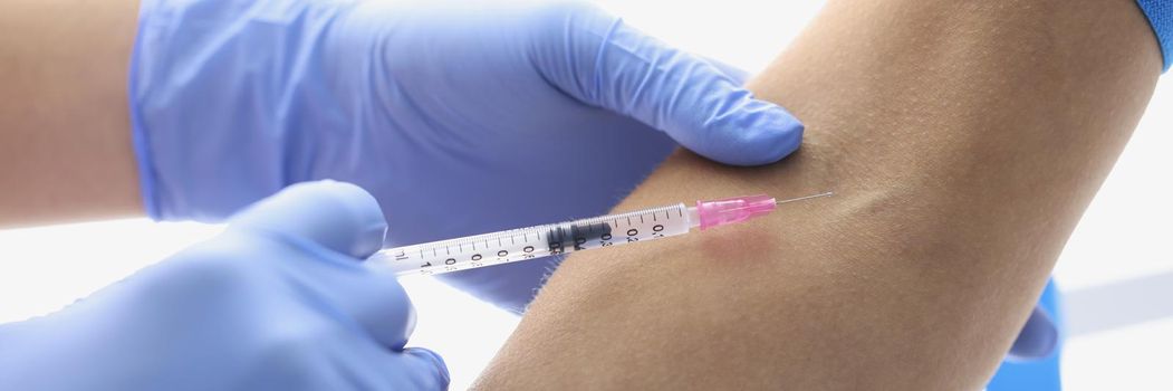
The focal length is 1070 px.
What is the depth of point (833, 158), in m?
0.241
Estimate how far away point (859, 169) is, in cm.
23.7
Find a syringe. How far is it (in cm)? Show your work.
Location: (574, 234)
Edge pixels: (369, 258), (827, 194)
Apparent span = √((827 - 369)² + (258 - 194)²) = 462 px
Physical span ≈ 10.6 cm
Depth = focal length · physical span / apparent span = 1070 · 10.6 / 462 = 24.5 cm
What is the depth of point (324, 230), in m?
0.225
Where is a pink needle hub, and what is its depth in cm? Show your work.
Location: (733, 209)
Edge pixels: (696, 215), (777, 202)
Apparent span = √((777 - 696)² + (215 - 202)²) = 82 px
Physical span ≈ 1.8 cm
Depth = focal length · physical span / apparent span = 1070 · 1.8 / 82 = 23.5 cm
